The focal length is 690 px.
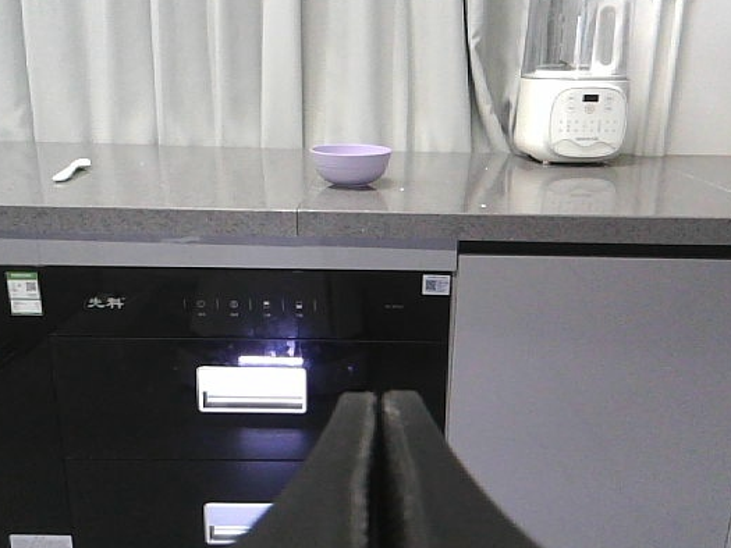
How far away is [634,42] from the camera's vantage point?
1.48m

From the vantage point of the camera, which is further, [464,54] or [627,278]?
[464,54]

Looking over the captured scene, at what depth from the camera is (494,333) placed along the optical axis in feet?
3.38

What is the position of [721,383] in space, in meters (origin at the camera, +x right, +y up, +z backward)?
(0.534, -0.164, -1.039)

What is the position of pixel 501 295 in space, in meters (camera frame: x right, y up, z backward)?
(0.199, -0.032, -1.010)

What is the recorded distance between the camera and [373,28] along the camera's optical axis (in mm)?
1505

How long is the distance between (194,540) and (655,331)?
2.628ft

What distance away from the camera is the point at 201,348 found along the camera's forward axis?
3.441ft

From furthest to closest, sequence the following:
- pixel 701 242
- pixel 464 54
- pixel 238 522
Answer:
pixel 464 54 → pixel 238 522 → pixel 701 242

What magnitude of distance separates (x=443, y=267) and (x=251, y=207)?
28.6 cm

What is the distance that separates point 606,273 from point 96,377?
0.77 metres

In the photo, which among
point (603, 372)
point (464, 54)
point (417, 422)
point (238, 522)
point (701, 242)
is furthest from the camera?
point (464, 54)

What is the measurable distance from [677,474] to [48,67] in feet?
4.86

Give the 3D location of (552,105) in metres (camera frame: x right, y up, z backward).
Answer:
(0.359, 0.326, -1.334)

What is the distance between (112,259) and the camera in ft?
3.30

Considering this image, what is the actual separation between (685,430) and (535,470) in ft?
0.78

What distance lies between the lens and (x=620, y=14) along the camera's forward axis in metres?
1.31

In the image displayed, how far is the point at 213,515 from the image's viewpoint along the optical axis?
1.14 meters

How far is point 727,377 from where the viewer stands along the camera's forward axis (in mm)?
1036

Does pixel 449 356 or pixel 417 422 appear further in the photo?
pixel 449 356

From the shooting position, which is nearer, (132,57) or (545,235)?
(545,235)

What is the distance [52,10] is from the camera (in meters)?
1.51

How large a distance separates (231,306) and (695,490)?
782mm
